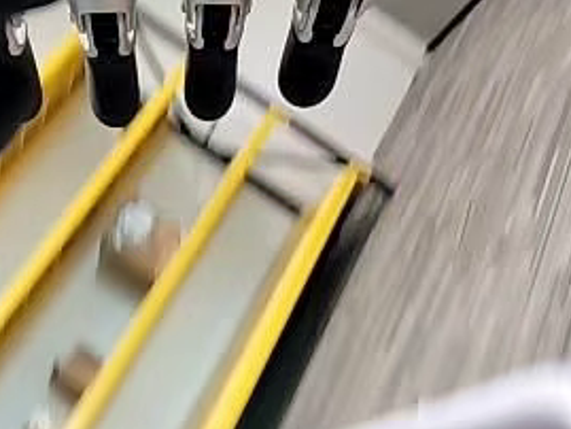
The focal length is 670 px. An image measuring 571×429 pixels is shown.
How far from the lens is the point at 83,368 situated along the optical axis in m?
1.78

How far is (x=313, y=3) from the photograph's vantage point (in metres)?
0.16

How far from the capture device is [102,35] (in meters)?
0.17

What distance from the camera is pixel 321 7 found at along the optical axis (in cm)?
15.8
